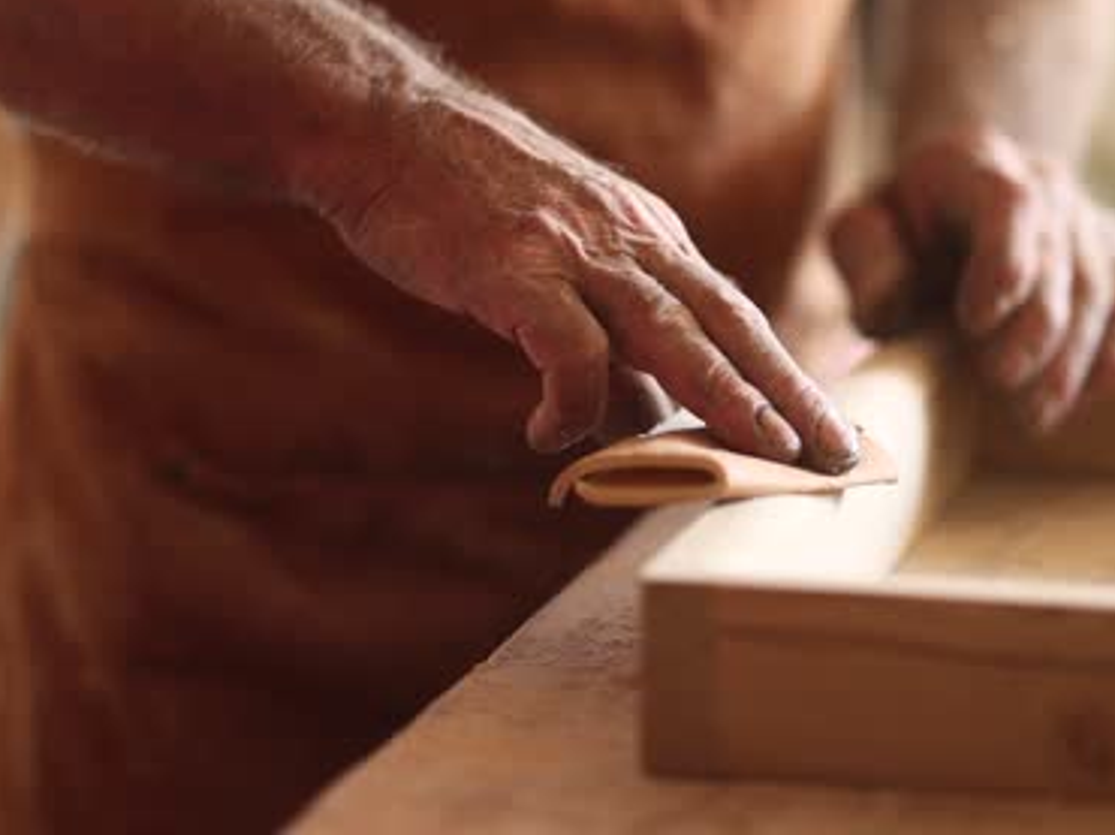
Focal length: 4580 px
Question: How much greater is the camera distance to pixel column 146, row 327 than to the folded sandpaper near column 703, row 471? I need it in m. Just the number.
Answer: 0.38

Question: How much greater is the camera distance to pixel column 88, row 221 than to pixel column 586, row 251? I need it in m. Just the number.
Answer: 0.36

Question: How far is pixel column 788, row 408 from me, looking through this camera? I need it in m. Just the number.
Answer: 1.43

